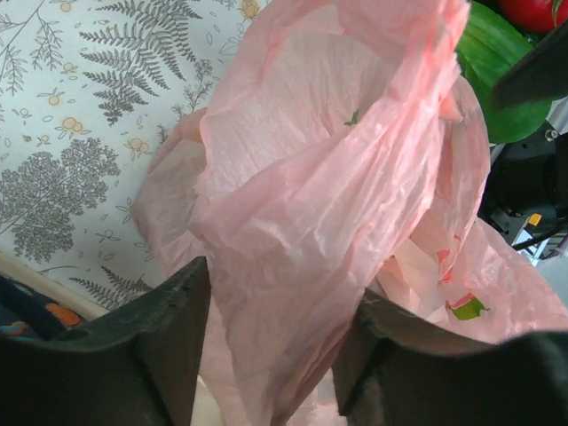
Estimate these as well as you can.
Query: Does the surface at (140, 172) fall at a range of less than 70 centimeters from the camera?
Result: yes
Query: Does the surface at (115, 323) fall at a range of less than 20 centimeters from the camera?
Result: yes
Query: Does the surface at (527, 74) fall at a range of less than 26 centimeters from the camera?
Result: yes
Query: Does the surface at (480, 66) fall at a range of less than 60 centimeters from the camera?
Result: yes
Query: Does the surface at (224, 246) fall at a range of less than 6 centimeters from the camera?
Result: no
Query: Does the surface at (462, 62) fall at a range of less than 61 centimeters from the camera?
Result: yes
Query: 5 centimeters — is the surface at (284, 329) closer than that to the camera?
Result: no
